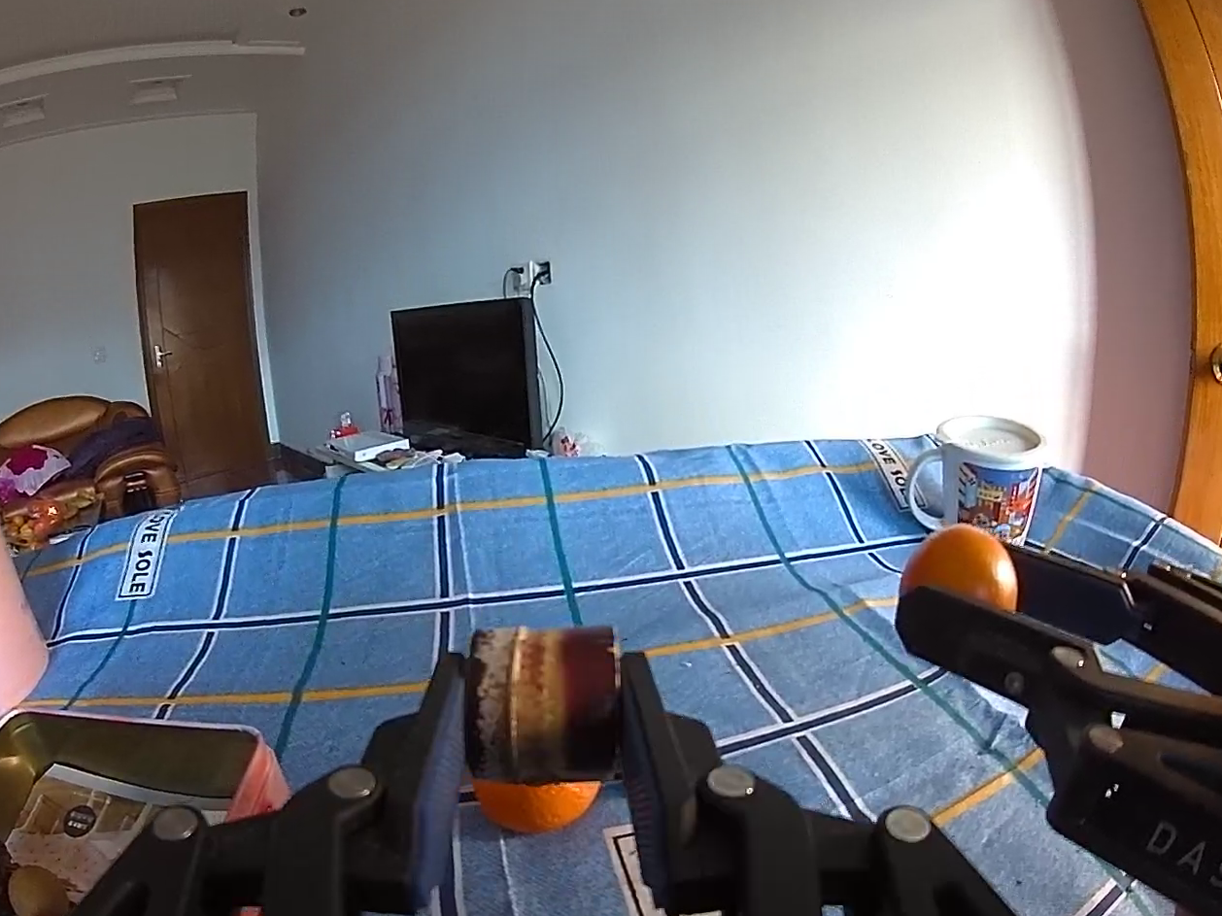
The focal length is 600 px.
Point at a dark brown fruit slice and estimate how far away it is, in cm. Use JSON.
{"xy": [541, 700], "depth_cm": 10.6}
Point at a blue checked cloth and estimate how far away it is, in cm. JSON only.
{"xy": [382, 595], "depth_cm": 36.4}
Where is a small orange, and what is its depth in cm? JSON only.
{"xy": [537, 805], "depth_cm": 18.7}
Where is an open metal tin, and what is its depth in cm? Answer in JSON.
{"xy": [101, 729], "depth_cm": 18.9}
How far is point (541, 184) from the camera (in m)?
1.58
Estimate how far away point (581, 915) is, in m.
0.16
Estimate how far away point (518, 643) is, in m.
0.11
